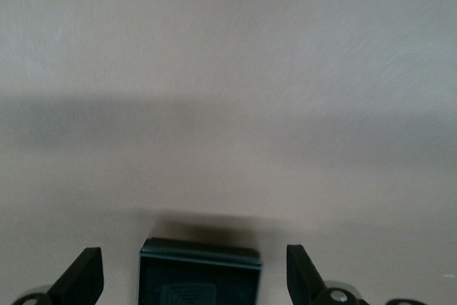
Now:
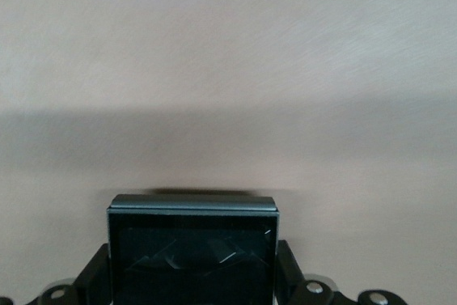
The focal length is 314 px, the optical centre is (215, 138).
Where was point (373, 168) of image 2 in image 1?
[366, 221]
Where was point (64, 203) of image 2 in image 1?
[109, 225]
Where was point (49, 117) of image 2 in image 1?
[105, 155]
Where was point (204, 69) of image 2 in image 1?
[236, 130]
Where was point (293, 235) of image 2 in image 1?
hidden
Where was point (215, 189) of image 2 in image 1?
[235, 226]
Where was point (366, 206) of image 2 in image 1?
[357, 251]
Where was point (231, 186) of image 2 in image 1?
[249, 225]
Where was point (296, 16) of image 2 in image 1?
[316, 94]
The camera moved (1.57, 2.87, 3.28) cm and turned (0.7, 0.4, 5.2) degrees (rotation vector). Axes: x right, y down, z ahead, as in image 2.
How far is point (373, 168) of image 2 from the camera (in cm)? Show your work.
Match in image 1: (366, 221)
Lens distortion: small
Without the rotation = (366, 221) rotated by (-0.7, -0.4, -5.2) degrees = (371, 211)
Shift in y = 211 − 168 = 43 px
Pixels from centre = 211 − 138 = 73 px
Depth = (focal length × move down − pixels from centre × move ahead) ÷ shift = (314 × 2.87 − 73 × 3.28) ÷ 43 = (901.18 − 239.44) ÷ 43 = 661.74 ÷ 43 = 15.4 cm
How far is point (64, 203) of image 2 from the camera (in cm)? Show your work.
Match in image 1: (109, 225)
Lens distortion: small
Without the rotation = (109, 225) rotated by (-0.7, -0.4, -5.2) degrees = (115, 239)
Shift in x = 115 − 64 = 51 px
Pixels from centre = 115 − 215 = -100 px
Depth = (focal length × move right − pixels from centre × move ahead) ÷ shift = (314 × 1.57 − (-100) × 3.28) ÷ 51 = (492.98 − (-328)) ÷ 51 = 820.98 ÷ 51 = 16.1 cm
